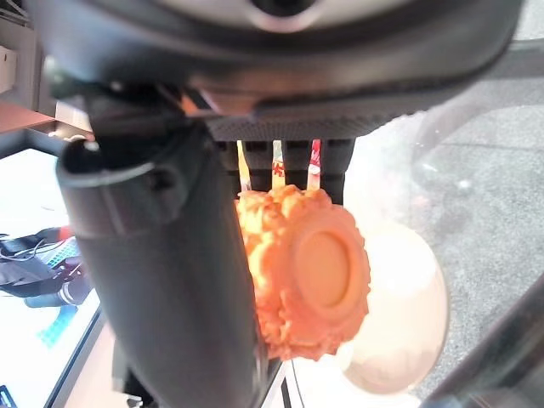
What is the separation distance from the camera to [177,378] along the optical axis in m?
0.066

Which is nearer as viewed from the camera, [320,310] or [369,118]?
[369,118]

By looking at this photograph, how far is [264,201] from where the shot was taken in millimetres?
115

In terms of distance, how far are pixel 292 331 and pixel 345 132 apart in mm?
75

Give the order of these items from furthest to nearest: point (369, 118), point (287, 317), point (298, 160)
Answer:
point (298, 160) → point (287, 317) → point (369, 118)

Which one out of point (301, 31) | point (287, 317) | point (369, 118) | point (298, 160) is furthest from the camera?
point (298, 160)

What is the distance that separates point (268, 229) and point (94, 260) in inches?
2.48

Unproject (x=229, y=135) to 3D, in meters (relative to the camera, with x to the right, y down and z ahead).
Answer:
(-0.012, -0.022, 0.076)

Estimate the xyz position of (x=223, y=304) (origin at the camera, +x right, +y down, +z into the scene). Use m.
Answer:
(-0.011, 0.023, 0.063)

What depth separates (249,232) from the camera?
0.347 ft

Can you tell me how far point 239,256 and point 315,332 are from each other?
0.060 m

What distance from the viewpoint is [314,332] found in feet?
0.342

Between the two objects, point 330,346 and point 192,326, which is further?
point 330,346

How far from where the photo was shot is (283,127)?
7.3 cm

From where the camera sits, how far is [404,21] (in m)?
0.041

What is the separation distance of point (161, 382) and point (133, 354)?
0.011 m

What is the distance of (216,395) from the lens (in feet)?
0.239

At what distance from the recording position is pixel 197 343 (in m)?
0.063

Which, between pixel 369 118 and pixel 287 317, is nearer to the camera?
pixel 369 118

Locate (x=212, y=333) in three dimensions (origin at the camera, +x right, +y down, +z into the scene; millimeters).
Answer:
(-14, 30, 63)

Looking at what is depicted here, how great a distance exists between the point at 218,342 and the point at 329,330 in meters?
0.060

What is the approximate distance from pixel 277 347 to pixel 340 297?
3.5 centimetres

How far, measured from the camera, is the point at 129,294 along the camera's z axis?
5.3 centimetres
